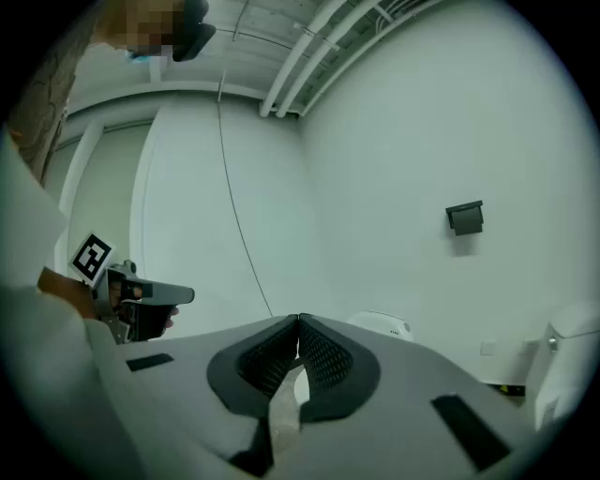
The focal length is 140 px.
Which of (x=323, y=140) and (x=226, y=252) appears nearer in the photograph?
(x=226, y=252)

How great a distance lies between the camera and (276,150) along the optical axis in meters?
1.337

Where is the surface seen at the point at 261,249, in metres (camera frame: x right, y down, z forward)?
(-0.306, 0.086, 1.080)

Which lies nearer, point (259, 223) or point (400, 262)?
point (400, 262)

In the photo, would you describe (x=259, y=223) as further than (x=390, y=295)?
Yes

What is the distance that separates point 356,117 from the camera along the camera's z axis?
2.994ft

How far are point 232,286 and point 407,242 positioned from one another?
3.926ft

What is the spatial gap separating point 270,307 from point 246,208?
0.809 meters

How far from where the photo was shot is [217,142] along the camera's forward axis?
1027mm

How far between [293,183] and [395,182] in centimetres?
92.6

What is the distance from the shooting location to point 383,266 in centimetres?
89.3

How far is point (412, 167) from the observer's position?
66.0cm

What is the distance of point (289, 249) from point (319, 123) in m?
1.403

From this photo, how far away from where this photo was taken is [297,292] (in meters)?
1.172

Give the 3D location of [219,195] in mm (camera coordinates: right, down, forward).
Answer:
(-621, -335, 982)

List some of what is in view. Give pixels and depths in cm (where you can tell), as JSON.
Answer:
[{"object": "toilet", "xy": [382, 324], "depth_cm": 60.4}, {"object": "small dark fitting", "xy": [467, 217]}]

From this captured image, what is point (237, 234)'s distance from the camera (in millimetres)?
1006

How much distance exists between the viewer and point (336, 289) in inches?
51.57
